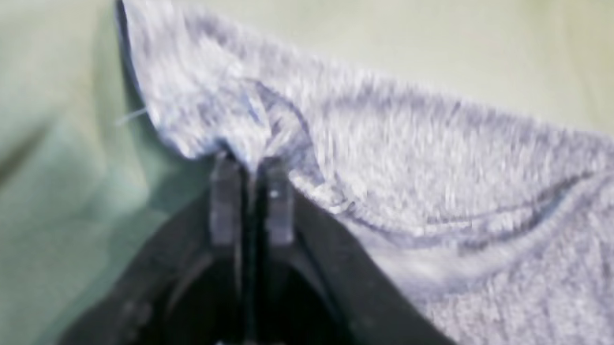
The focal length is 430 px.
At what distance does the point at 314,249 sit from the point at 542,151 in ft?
0.46

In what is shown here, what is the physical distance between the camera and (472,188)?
0.563ft

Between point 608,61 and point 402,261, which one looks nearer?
point 402,261

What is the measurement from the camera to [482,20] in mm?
221

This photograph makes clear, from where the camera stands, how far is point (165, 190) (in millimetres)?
133

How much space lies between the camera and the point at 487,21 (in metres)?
0.22

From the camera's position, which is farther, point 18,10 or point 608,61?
point 608,61

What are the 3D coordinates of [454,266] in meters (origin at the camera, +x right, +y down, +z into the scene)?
(0.052, 0.034, 0.159)

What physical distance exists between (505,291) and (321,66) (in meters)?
0.11

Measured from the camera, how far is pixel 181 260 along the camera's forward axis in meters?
0.08

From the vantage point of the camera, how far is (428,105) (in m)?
0.17

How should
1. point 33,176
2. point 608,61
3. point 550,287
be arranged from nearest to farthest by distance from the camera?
point 33,176, point 550,287, point 608,61

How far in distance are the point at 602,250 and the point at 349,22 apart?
0.14m

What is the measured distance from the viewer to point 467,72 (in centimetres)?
20.6

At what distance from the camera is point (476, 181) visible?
173 mm

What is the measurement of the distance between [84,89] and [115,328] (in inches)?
4.04

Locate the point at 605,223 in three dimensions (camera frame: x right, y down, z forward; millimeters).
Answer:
(120, 22, 187)

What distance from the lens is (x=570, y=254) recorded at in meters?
0.18

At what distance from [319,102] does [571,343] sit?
5.17 inches

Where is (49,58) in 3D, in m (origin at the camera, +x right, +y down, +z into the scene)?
(-0.085, -0.038, 0.136)

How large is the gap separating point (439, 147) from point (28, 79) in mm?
145

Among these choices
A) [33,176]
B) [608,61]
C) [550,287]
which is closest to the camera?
[33,176]

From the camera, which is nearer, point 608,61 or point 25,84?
point 25,84
